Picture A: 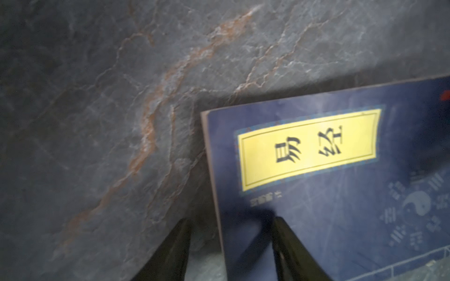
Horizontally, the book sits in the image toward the right.
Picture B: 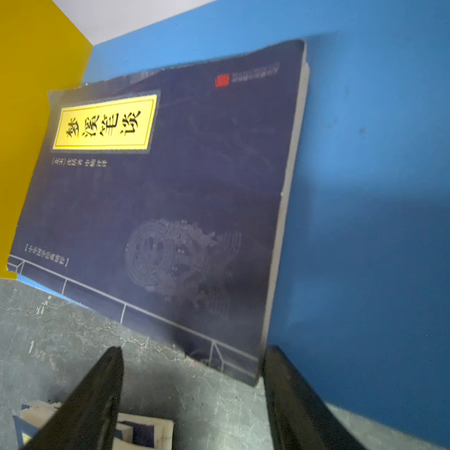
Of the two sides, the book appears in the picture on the left.
